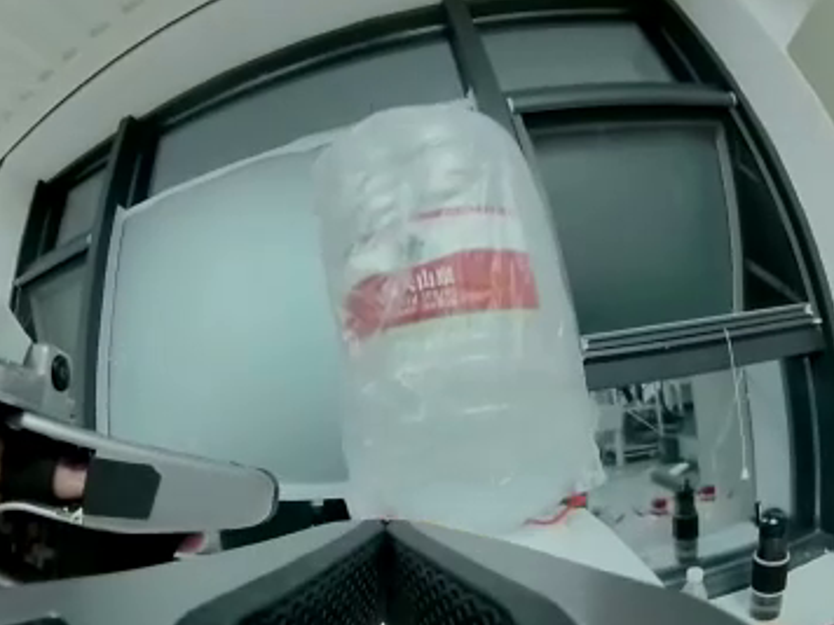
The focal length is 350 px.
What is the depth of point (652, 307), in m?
0.900
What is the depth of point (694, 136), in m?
0.894
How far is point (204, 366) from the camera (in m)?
1.146
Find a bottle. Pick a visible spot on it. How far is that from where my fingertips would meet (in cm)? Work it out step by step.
Where the fingertips would meet: at (372, 522), depth ~ 10.7 cm
Bottle: at (446, 307), depth ~ 28.6 cm
Ahead = object depth - fingertip depth = 28.6 - 10.7 = 17.9 cm
Right of the fingertips ~ 4.9 cm
Down from the fingertips ~ -9.3 cm
Total distance = sqrt(ahead**2 + right**2 + down**2) = sqrt(17.9**2 + 4.9**2 + (-9.3)**2) = 20.8 cm
